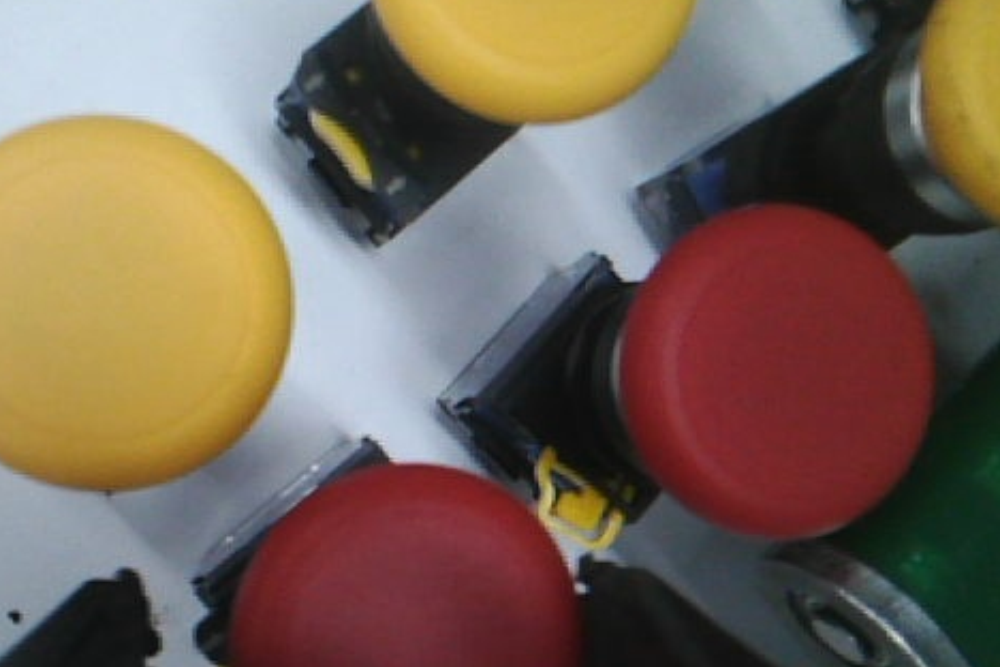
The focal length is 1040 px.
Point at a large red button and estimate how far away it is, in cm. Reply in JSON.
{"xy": [409, 636], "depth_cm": 11.1}
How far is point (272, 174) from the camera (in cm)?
18.6
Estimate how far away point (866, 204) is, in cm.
15.0
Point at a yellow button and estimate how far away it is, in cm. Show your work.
Location: (101, 298)
Edges: (100, 118), (100, 488)
Span in the image = 488 - 118 = 370 px
Physical span ≈ 3.7 cm
Depth = focal length * physical span / span in the image = 1040 * 3.7 / 370 = 10.4 cm
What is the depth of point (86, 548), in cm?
17.8
